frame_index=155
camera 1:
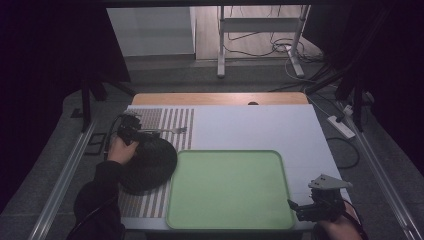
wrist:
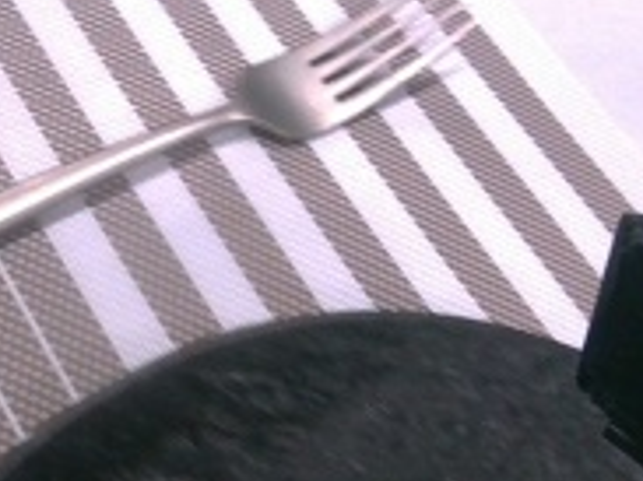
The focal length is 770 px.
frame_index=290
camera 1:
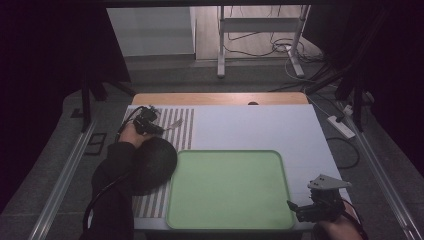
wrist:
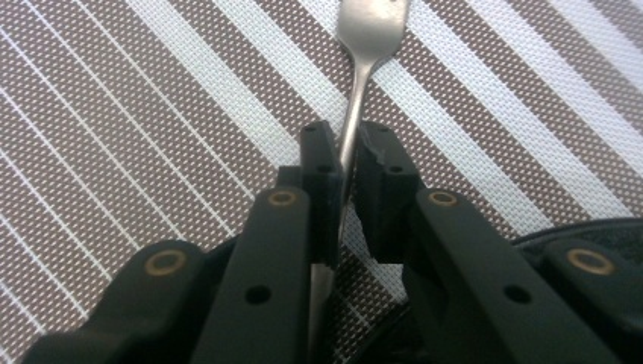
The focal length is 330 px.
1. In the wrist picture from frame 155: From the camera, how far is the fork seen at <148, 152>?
172 mm
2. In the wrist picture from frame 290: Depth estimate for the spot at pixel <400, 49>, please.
114 mm
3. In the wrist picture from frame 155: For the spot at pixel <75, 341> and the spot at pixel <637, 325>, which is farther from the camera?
the spot at pixel <75, 341>
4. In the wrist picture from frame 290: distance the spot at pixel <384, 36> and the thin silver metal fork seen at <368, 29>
6 mm
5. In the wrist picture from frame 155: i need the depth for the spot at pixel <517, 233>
199 mm
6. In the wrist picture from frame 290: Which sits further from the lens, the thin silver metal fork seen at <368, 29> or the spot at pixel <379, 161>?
the thin silver metal fork seen at <368, 29>
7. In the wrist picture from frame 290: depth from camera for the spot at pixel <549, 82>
115 mm
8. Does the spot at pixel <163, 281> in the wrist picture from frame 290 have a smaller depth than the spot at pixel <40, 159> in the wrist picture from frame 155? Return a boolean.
true
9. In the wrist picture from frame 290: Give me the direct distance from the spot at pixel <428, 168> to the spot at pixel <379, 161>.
37 mm
